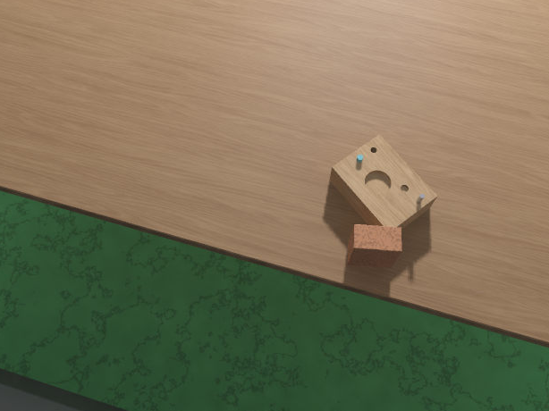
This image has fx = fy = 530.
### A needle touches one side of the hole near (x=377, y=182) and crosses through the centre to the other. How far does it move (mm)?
47

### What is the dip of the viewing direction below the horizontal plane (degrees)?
68

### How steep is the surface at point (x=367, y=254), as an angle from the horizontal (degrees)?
90

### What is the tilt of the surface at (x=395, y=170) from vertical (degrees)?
90

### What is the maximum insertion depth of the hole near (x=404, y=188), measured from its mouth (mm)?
6

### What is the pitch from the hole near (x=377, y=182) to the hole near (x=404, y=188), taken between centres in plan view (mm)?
47

